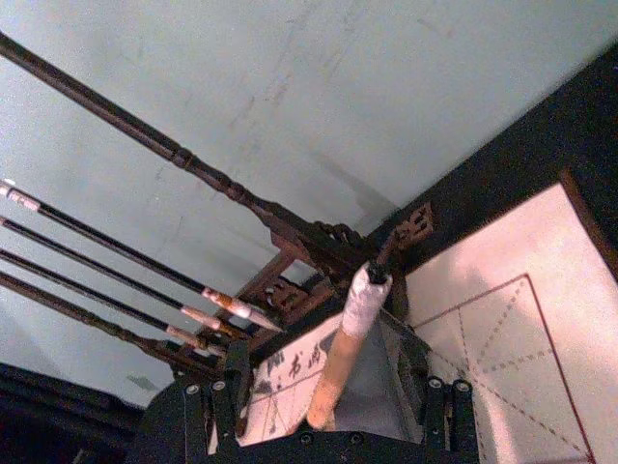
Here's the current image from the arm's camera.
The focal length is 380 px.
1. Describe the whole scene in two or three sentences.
A robot gripper's view, tilted at an angle, shows a dark carved stand by a plain pale wall with several long-handled items hanging from it. A tan stick-like object with a white wrapped end is in front of the gripper. To the right lies a pale sheet with a square outline and dashed guide lines, and dark characters are visible on a pale surface behind the gripper.
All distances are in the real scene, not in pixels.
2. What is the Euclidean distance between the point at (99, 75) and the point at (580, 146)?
about 381 mm
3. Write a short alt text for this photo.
Gripper camera view of a calligraphy desk
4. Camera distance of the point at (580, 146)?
about 244 mm
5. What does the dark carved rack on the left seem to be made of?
Dark wood
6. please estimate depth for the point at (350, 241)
about 311 mm
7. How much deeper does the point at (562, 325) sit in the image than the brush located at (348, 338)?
about 27 mm
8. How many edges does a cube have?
12
